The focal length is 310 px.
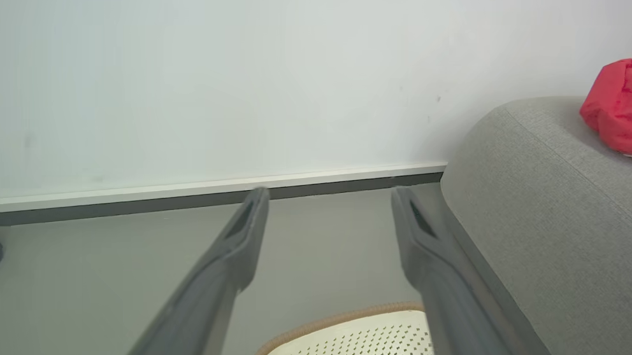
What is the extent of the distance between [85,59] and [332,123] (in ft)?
1.39

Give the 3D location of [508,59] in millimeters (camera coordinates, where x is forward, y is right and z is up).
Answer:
(629, 410, 252)

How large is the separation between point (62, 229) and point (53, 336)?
8.72 inches

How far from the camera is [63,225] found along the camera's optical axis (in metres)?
0.62

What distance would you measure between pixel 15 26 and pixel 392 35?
56.4 cm

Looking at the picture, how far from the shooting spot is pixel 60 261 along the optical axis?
0.56 metres

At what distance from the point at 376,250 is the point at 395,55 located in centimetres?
40.0

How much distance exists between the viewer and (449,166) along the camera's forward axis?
2.043ft

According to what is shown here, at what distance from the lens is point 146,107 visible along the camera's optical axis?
1.726ft

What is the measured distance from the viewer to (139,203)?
0.65 m

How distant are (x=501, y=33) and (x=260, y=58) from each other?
0.47 metres

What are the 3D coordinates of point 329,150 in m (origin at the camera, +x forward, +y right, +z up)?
(0.678, 0.032, 0.059)

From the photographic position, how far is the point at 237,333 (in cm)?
50.6

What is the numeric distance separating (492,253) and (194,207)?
1.998 feet

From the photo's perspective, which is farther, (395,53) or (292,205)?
(292,205)

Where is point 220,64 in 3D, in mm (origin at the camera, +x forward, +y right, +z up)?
(509, -155, 185)

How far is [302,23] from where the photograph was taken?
0.49 meters

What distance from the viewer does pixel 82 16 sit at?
1.384ft

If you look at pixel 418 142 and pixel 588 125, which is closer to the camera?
pixel 588 125

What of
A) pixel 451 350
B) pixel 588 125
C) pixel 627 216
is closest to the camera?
pixel 451 350

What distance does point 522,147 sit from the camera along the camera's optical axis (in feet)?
1.55

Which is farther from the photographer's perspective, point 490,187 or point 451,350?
point 490,187

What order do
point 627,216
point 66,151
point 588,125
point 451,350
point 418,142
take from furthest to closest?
point 418,142, point 66,151, point 588,125, point 627,216, point 451,350
